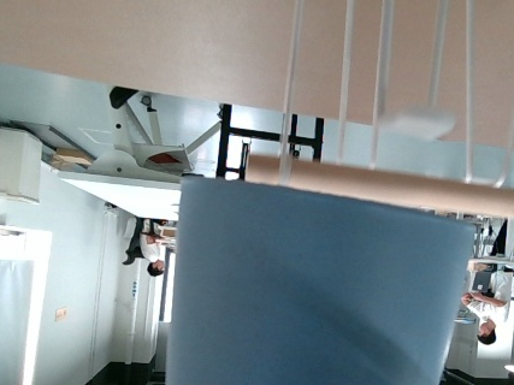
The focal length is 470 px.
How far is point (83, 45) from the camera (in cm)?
46.7
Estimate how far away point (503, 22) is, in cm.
36.0
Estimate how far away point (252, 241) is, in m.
0.093
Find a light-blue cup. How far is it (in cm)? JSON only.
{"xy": [317, 302], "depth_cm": 9.4}
